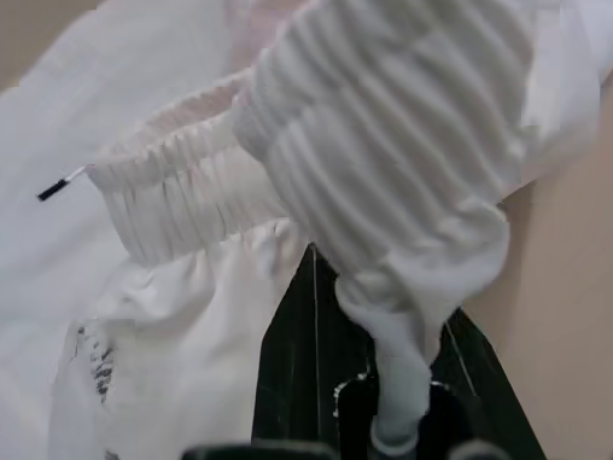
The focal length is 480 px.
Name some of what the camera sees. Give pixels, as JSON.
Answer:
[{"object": "ribbed elastic", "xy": [402, 174]}]

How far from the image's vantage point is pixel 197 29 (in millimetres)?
231

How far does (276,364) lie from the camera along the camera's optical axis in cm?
6.1

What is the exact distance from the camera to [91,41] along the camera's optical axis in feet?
0.769

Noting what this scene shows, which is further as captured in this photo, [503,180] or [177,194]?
[177,194]

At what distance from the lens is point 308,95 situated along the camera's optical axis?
0.061 m

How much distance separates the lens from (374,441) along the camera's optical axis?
6.2 centimetres

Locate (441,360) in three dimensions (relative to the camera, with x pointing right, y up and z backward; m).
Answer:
(0.017, -0.017, -0.061)

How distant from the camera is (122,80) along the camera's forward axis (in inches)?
8.99

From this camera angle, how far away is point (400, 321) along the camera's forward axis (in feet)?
0.203

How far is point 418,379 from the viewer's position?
2.37 inches

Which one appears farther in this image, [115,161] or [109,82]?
[109,82]

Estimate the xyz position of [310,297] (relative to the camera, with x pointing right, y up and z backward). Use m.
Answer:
(0.001, -0.009, -0.067)

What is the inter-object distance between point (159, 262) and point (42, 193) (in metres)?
0.115

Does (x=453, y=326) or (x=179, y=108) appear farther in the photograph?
(x=179, y=108)

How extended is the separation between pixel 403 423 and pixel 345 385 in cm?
1.0

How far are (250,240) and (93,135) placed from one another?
0.142 m

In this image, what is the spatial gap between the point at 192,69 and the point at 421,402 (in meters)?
0.206
